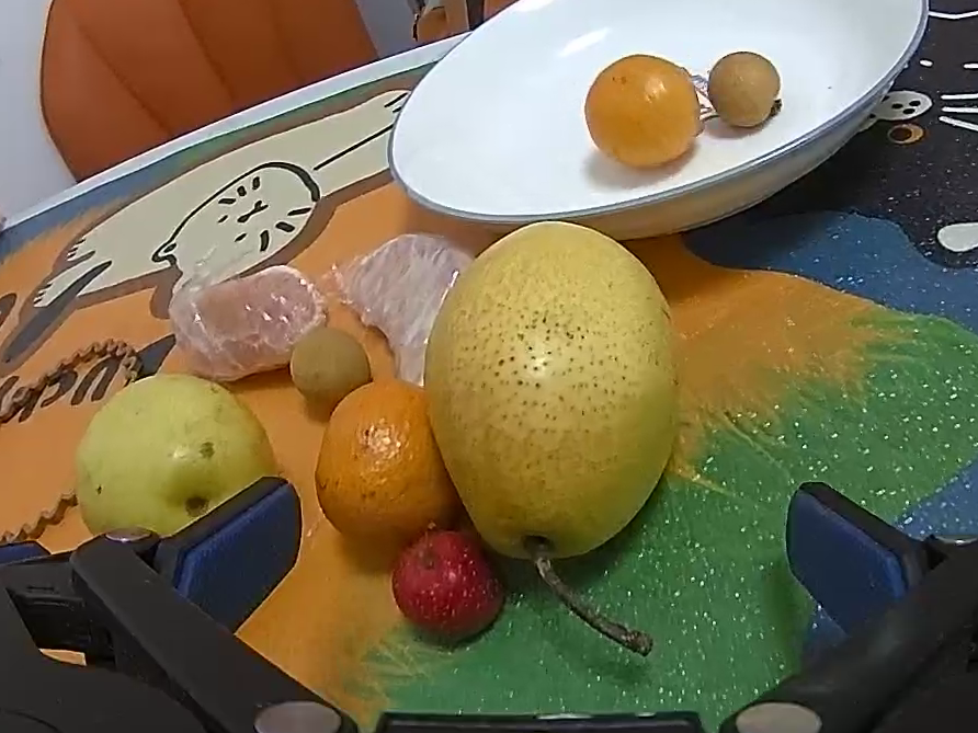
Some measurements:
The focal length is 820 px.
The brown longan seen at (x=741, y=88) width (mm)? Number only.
26
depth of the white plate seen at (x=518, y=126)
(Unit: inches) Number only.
13.1
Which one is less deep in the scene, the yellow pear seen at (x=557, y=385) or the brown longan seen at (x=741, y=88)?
yellow pear
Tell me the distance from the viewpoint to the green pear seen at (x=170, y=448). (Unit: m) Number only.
0.198
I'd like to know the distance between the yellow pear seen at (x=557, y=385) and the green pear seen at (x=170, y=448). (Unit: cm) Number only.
10.9
